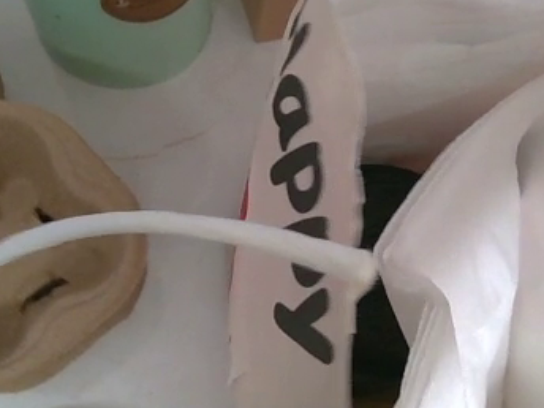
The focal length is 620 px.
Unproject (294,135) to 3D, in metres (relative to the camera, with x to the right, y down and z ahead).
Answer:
(0.004, -0.011, 0.101)

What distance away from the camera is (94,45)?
1.072 ft

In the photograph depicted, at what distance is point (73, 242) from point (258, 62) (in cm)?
16.6

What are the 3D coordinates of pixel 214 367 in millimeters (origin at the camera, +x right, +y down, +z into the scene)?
(-30, 87, 331)

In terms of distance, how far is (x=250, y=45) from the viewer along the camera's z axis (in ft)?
1.275

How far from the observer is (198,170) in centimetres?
36.2

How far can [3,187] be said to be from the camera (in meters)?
0.285

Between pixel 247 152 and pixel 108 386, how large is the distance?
15.0 cm

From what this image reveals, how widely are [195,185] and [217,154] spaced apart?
0.076ft

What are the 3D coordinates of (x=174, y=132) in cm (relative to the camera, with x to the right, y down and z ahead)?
(-5.6, -4.2, 36.7)

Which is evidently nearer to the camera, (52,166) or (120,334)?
(52,166)

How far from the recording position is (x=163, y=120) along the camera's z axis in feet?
1.206

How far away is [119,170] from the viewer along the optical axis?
1.169ft

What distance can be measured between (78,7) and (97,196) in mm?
96

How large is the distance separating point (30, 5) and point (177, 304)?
172mm

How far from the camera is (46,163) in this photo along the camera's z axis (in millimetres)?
269

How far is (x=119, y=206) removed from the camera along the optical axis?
26.3 cm

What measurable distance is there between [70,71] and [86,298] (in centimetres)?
16.7

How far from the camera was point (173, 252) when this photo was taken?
345 mm
